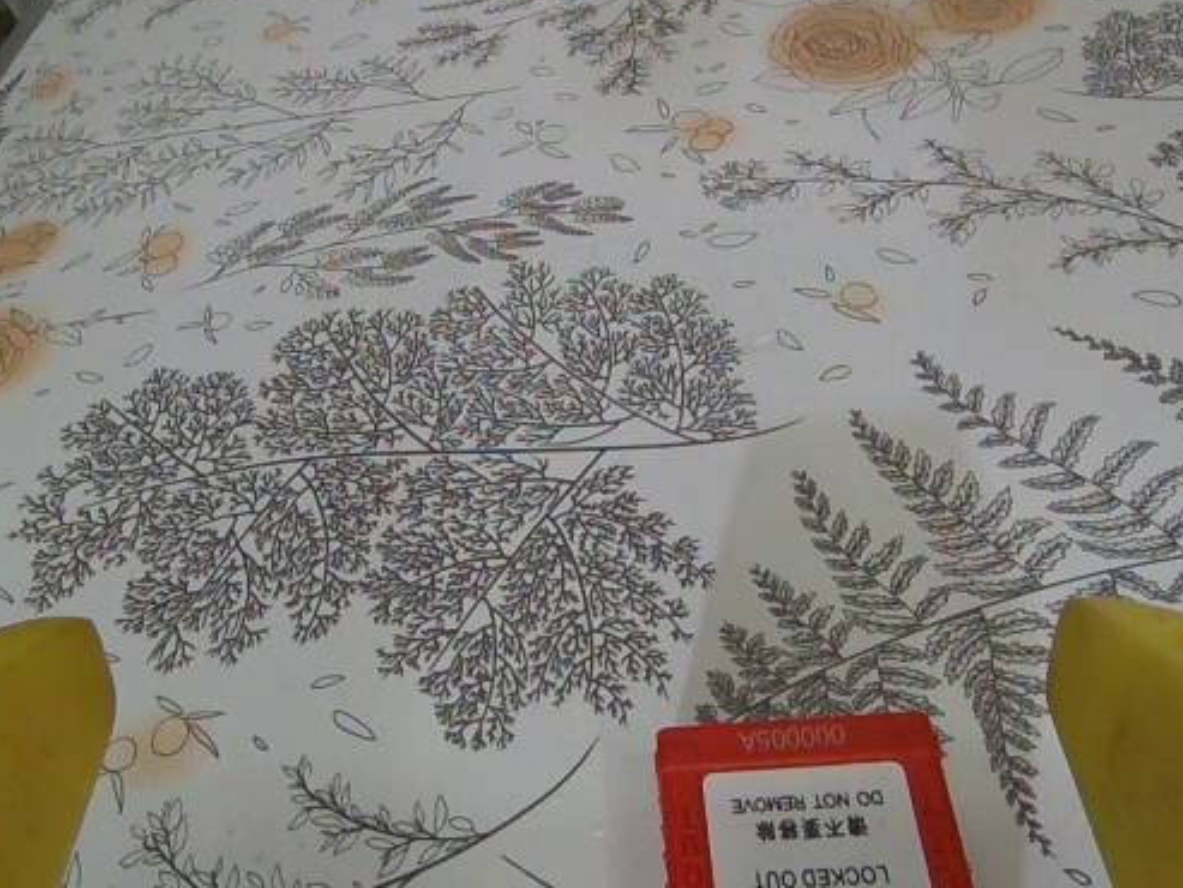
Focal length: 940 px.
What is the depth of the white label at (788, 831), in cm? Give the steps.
Physical size ~ 2.6 cm
Edges: (712, 837), (915, 823)
Size in the image = sqrt((915 - 712)**2 + (837 - 823)**2) = 203 px
Depth = focal length * physical size / size in the image = 940 * 2.6 / 203 = 12.0 cm
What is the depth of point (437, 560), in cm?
17.7
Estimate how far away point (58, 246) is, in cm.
25.5
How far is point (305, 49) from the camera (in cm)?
30.0
